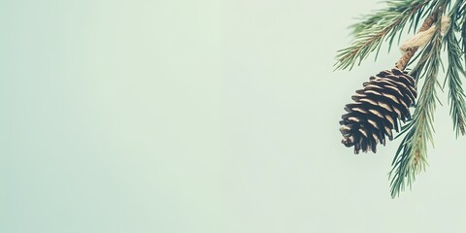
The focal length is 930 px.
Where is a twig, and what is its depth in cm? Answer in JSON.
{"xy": [415, 49], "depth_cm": 67.9}
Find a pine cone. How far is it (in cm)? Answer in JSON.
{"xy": [378, 110], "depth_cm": 65.0}
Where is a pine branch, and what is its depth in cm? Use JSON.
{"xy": [418, 122], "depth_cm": 67.1}
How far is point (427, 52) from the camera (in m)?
0.675
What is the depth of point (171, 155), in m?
0.721
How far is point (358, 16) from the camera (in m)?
0.693
